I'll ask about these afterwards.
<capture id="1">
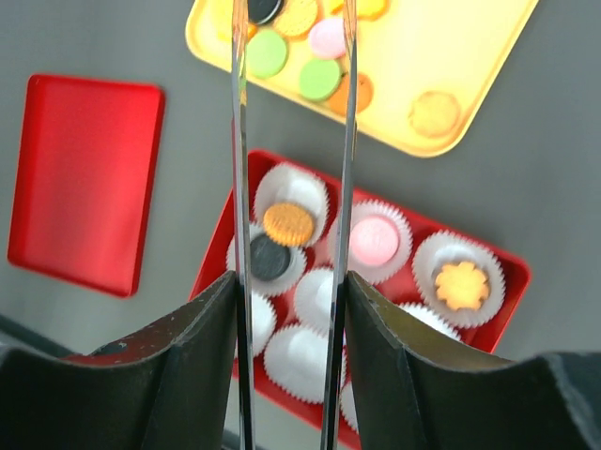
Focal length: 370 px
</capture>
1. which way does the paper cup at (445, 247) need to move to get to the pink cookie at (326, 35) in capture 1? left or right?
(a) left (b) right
(a) left
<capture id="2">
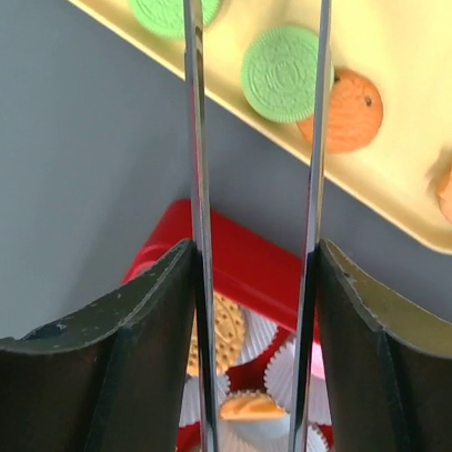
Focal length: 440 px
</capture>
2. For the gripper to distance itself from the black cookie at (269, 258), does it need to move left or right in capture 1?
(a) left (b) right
(b) right
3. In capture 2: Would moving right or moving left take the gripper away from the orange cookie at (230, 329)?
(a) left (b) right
(b) right
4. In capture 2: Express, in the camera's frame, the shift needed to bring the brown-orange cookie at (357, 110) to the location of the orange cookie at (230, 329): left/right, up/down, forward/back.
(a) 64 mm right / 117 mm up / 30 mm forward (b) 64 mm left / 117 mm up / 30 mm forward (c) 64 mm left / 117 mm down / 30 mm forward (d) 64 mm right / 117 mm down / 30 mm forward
(c) 64 mm left / 117 mm down / 30 mm forward
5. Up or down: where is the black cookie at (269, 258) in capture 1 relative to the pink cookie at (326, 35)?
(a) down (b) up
(a) down
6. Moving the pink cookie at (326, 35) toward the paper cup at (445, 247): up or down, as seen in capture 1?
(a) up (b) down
(b) down
